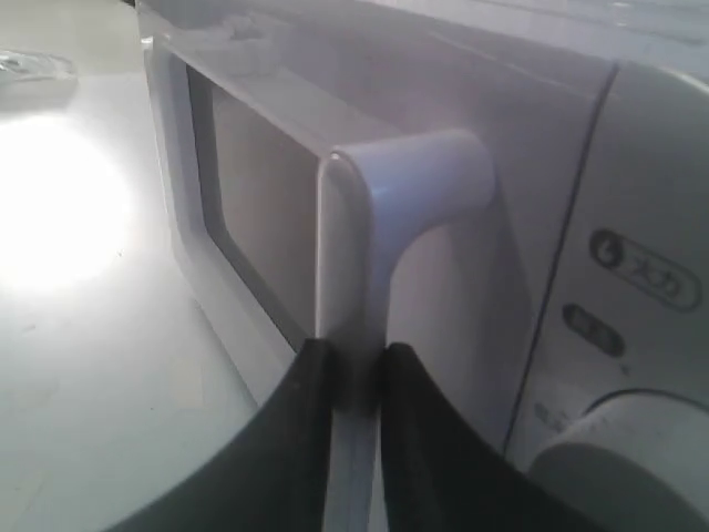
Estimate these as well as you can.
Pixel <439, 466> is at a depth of 7.4 cm.
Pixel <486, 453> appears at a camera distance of 7.8 cm.
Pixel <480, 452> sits 7.8 cm from the camera.
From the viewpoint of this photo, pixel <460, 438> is 8.2 cm away.
